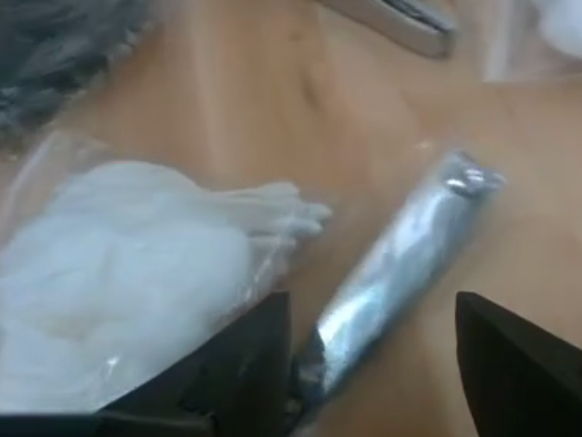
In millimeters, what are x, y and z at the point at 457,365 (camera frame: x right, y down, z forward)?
(38, 33, 109)

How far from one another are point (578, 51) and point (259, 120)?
93 mm

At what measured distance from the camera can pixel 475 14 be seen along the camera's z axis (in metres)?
0.158

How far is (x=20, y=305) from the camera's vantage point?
11.9 cm

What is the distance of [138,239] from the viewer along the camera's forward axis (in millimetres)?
120

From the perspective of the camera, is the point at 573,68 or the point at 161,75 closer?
the point at 573,68

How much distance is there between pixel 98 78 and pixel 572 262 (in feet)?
0.525

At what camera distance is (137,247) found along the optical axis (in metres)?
0.119

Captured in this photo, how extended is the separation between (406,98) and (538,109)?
0.125ft

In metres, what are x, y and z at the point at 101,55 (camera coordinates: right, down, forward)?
(-0.065, -0.056, 0.179)

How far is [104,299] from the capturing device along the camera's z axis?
0.377ft

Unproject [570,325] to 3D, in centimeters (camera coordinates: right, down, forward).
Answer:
(6.4, 2.5, 10.7)

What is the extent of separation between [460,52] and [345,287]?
8.6cm

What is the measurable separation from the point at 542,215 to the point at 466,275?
0.085 feet

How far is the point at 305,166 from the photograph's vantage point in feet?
0.472

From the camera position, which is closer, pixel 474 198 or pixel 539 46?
pixel 474 198

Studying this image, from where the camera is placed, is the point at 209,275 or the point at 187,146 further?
the point at 187,146

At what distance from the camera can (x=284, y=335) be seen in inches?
3.58

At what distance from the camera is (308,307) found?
0.123 metres

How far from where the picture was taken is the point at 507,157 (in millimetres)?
132

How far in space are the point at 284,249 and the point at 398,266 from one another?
2.9 cm

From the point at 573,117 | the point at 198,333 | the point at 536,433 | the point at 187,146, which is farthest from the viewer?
the point at 187,146

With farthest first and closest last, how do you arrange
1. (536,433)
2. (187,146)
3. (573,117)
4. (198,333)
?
(187,146) > (573,117) > (198,333) > (536,433)
